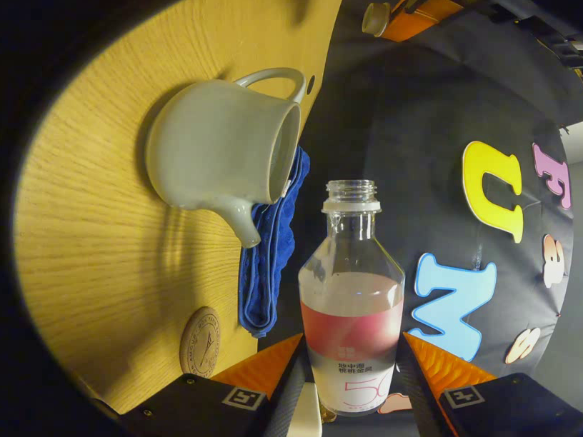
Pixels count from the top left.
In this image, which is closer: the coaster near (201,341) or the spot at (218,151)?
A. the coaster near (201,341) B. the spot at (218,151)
B. the spot at (218,151)
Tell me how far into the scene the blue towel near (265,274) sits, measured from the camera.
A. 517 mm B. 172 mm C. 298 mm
C. 298 mm
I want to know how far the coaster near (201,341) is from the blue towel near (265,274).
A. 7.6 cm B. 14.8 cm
B. 14.8 cm
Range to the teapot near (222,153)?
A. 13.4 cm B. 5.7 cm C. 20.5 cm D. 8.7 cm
D. 8.7 cm
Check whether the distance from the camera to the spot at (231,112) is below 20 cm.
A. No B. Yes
B. Yes
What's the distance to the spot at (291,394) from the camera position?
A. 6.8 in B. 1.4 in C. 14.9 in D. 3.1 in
D. 3.1 in
